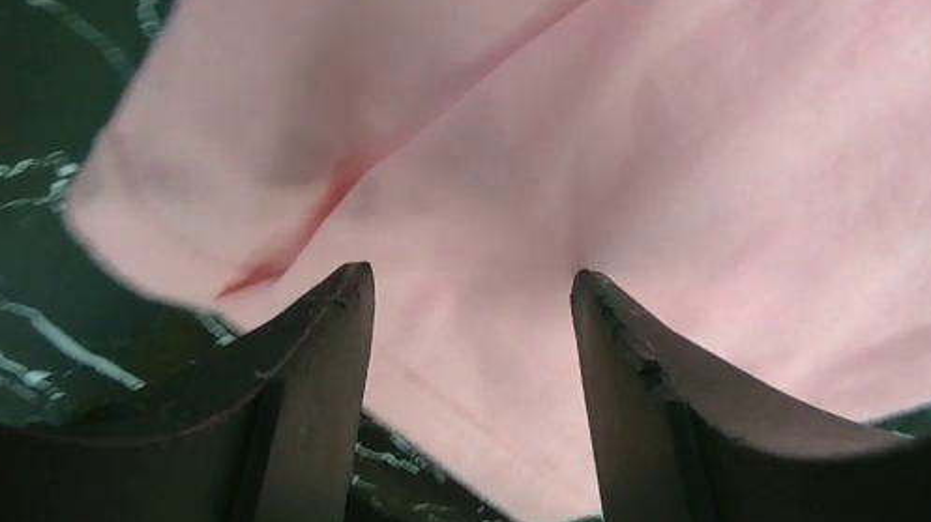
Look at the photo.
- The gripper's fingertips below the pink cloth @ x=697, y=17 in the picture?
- Yes.
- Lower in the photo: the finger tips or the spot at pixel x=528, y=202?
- The finger tips.
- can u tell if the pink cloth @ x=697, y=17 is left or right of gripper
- Right.
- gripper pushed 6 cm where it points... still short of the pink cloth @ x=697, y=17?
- No.
